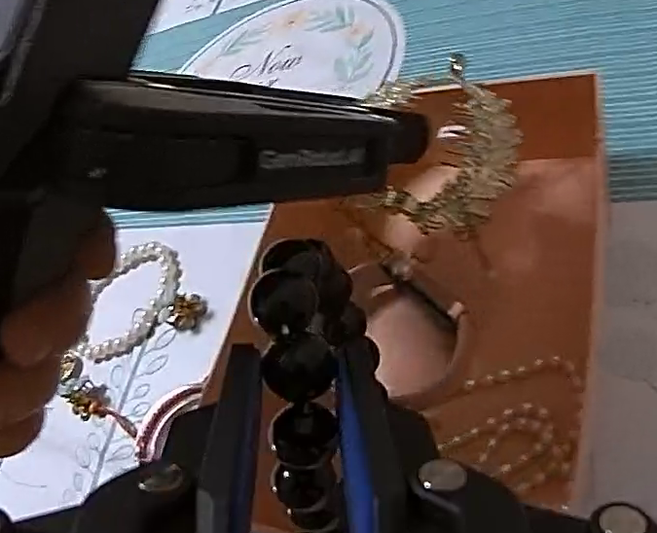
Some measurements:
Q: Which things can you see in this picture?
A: There is a gripper holding a beaded bracelet, an open box with jewellery in it, a pearl-like bracelet, printed paper and part of a hand.
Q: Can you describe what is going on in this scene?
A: A gripper is holding a string of round beads over an open box that has several pieces of jewellery inside. More jewellery lies to the left on paper printed with leaves, and part of a person's hand shows at the left edge. A ridged blue-green surface is visible behind the box.
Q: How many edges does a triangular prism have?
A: Nine edges
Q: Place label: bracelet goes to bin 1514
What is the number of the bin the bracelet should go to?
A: 1514
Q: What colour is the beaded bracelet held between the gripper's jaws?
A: Shiny black
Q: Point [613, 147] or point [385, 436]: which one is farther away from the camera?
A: Point [613, 147].
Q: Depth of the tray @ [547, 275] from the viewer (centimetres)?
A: Approximately 21.8 centimetres.
